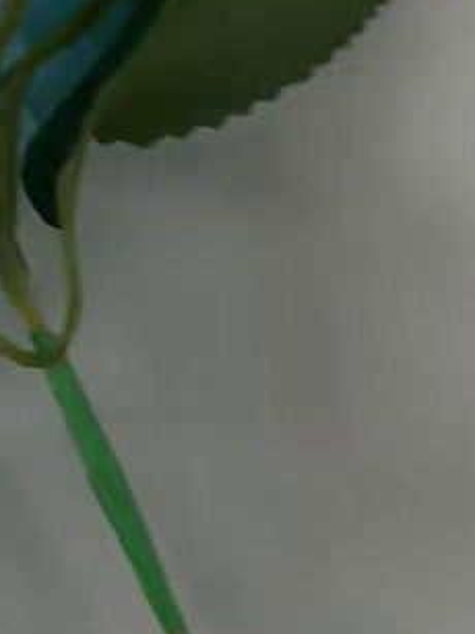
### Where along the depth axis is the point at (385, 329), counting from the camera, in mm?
147 mm.

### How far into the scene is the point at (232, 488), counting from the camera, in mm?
146 mm.

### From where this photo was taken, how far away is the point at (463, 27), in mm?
156 mm.

